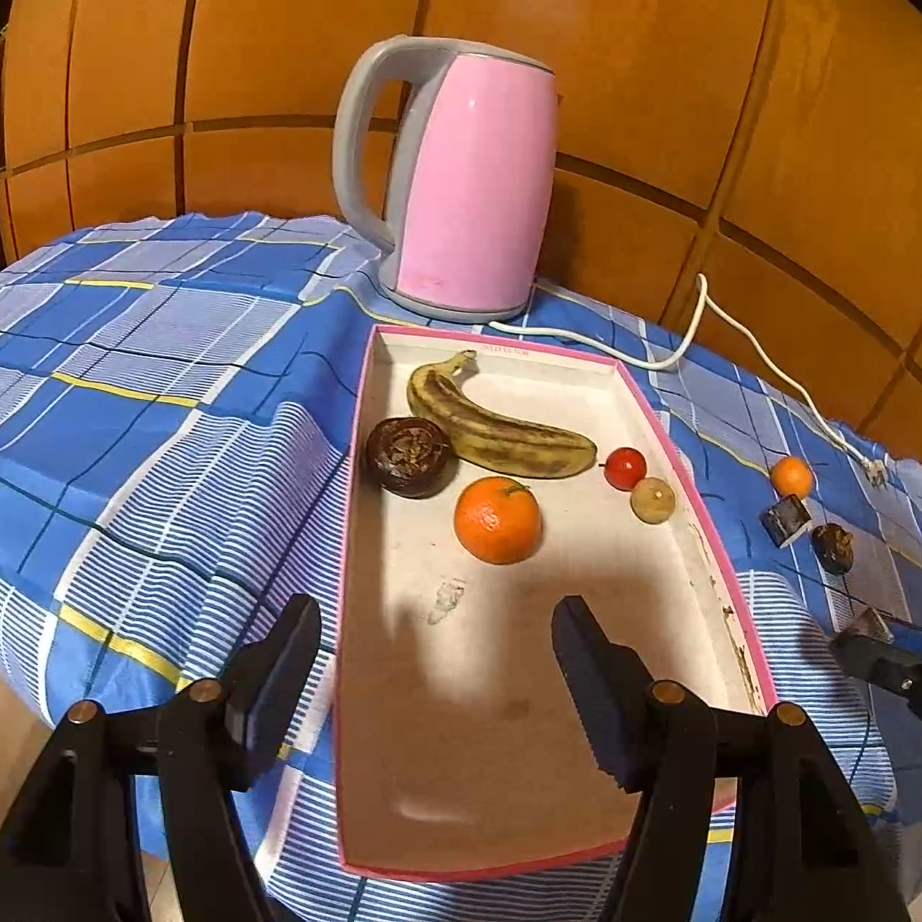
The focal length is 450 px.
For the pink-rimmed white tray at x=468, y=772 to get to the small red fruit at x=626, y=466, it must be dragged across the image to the right.
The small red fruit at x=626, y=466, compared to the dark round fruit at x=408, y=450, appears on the right side in the image.
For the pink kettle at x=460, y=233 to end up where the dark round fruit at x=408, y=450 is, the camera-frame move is 3 centimetres left, 18 centimetres down and 9 centimetres back.
